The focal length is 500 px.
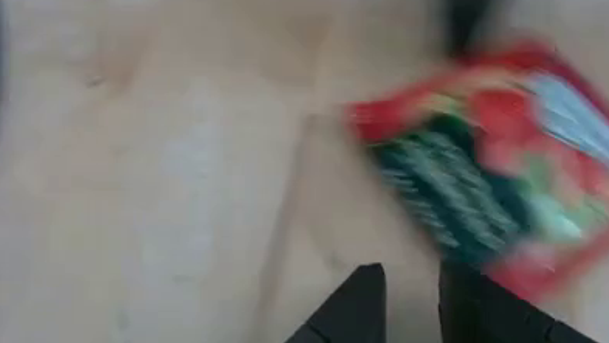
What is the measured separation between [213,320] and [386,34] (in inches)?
3.99

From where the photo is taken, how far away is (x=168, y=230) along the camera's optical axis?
11.7cm

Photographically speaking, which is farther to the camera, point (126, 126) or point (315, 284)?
point (126, 126)

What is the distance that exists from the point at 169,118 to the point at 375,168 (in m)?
0.055

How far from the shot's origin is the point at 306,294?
0.109 m

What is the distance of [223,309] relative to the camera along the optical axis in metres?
0.107

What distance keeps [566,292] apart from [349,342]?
0.234ft

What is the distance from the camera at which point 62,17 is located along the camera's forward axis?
15.3 cm

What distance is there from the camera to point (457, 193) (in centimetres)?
11.6

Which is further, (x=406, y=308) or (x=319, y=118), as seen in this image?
(x=319, y=118)

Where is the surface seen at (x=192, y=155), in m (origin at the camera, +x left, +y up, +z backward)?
(0.027, 0.004, -0.129)

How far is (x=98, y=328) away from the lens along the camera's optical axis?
0.104 m

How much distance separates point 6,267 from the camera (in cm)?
11.0

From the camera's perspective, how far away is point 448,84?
0.133 metres

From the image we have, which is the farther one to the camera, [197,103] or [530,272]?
[197,103]

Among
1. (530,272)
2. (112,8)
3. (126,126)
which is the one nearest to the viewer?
(530,272)

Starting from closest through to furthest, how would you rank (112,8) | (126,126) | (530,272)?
(530,272), (126,126), (112,8)

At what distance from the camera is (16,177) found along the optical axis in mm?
123

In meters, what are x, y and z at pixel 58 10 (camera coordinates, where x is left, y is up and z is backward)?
(0.071, 0.047, -0.155)

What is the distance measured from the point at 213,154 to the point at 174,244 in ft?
0.084

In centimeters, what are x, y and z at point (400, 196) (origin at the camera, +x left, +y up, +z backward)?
(-2.4, -0.6, -12.2)

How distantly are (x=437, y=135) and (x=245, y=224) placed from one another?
52mm
